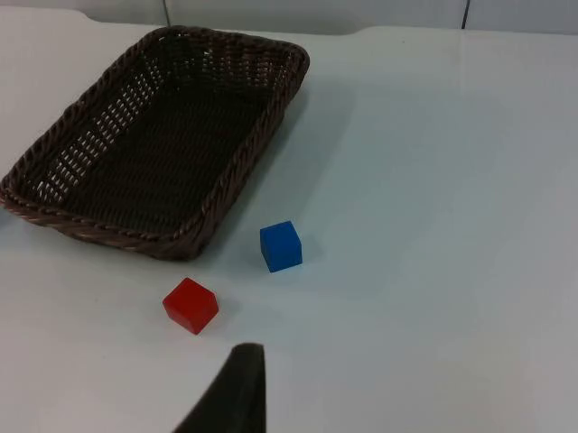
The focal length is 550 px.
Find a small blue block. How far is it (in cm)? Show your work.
Position in the image: (280, 239)
Edge pixels: (274, 225), (287, 267)
Span in pixels = sqrt((287 - 274)^2 + (267 - 225)^2) = 44 px
Actual span: about 3.9 cm
Distance from the camera = focal length * actual span / span in pixels = 550 * 3.9 / 44 = 48.8 cm
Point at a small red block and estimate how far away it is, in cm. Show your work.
Position in the image: (191, 306)
Edge pixels: (174, 288), (208, 322)
Span in pixels = sqrt((208 - 174)^2 + (322 - 288)^2) = 48 px
Actual span: about 3.8 cm
Distance from the camera = focal length * actual span / span in pixels = 550 * 3.8 / 48 = 43.5 cm
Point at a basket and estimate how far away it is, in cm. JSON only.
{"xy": [145, 162], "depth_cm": 56.3}
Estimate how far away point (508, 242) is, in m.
0.491
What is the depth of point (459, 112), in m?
0.611
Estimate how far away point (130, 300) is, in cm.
46.8
